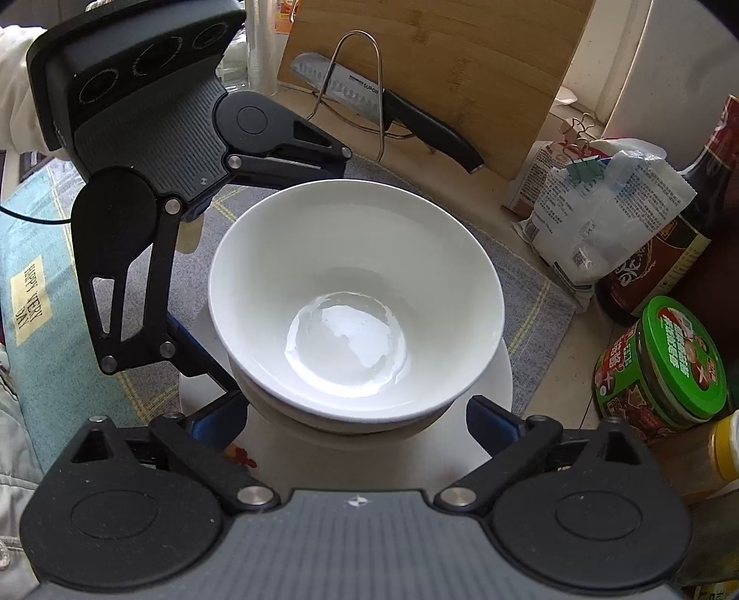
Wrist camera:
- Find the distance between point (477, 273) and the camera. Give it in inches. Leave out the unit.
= 4.9
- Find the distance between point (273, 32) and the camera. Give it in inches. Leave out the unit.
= 14.9
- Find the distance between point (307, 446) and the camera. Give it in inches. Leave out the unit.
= 6.7
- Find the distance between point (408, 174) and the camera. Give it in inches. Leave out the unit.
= 13.9
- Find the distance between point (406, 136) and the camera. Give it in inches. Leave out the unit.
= 12.8
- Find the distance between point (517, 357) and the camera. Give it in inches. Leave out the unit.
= 9.2
